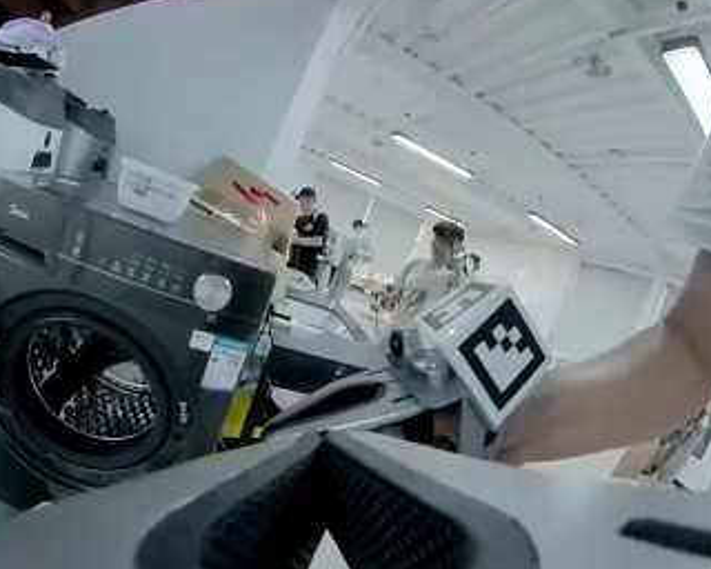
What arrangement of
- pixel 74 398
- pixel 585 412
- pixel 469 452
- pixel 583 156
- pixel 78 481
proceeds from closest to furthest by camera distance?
pixel 469 452 → pixel 585 412 → pixel 78 481 → pixel 74 398 → pixel 583 156

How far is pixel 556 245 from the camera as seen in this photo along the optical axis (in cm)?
536.6

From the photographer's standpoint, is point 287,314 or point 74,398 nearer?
point 74,398

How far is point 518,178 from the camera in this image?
4.01 metres

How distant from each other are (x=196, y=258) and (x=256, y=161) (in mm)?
1551

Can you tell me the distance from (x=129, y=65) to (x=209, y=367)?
191.0 cm

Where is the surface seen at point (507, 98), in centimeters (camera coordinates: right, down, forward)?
(137.2, -159.7, 260.5)

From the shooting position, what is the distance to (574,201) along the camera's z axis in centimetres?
378.8

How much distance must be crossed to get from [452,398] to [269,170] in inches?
80.52

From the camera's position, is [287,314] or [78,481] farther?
[287,314]

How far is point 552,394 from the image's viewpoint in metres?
0.23

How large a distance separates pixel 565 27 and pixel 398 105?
2.15 meters

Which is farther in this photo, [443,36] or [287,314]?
[443,36]

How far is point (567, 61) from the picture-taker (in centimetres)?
179.7

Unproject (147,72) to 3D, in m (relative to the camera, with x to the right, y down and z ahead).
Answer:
(-1.160, -1.208, 1.470)

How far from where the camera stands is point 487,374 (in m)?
0.20

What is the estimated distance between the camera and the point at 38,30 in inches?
20.73

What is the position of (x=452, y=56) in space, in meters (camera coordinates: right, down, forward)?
(0.820, -1.810, 2.338)

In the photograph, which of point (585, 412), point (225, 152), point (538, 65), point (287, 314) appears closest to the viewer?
point (585, 412)

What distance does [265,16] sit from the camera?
1.61m

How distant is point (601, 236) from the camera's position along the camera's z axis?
14.572ft

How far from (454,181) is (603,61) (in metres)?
3.47

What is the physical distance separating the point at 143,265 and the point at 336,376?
31.10 inches
